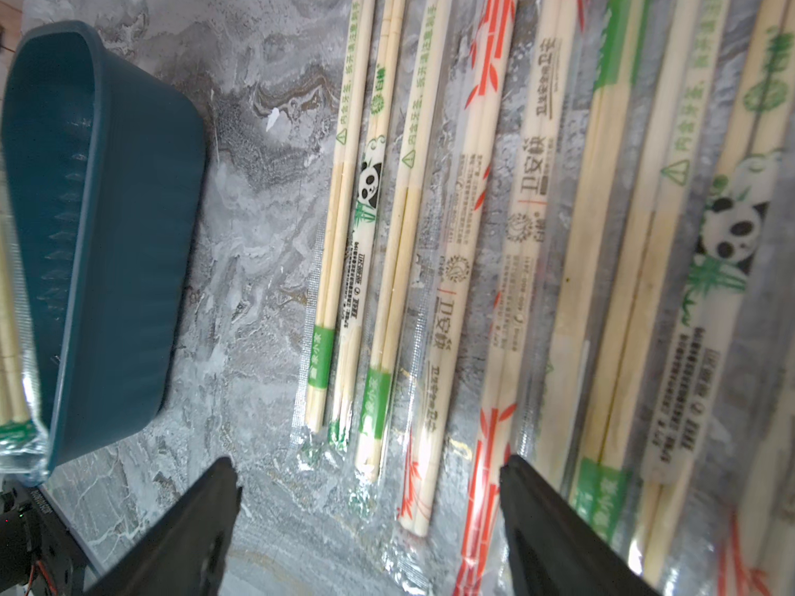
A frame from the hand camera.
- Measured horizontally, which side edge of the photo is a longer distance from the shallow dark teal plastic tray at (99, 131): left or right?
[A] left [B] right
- [B] right
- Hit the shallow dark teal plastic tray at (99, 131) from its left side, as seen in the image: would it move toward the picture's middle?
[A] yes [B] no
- [A] yes
